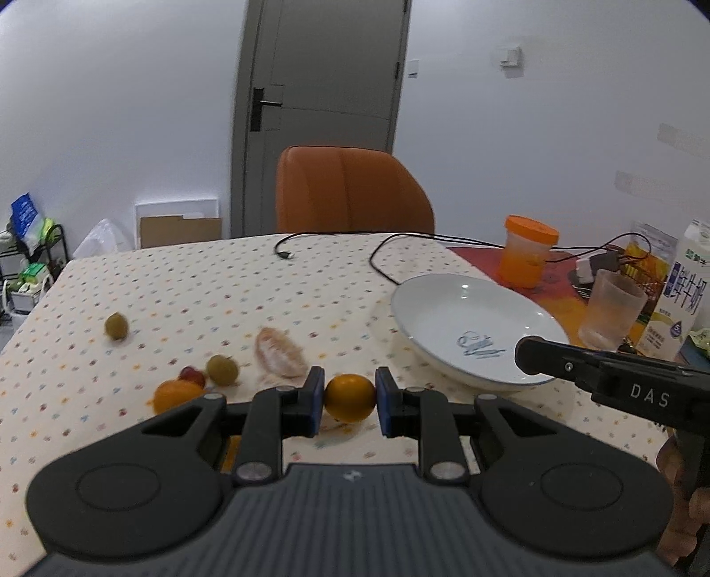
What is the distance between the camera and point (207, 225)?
Roughly 1556 millimetres from the viewpoint.

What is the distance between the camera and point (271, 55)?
Roughly 1294 millimetres from the viewpoint.

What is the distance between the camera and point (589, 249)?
Roughly 775 millimetres from the viewpoint.

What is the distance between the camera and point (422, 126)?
Roughly 1480 millimetres from the viewpoint.

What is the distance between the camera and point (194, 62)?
Roughly 1177 millimetres from the viewpoint.

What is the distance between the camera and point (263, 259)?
Roughly 491 millimetres from the viewpoint.

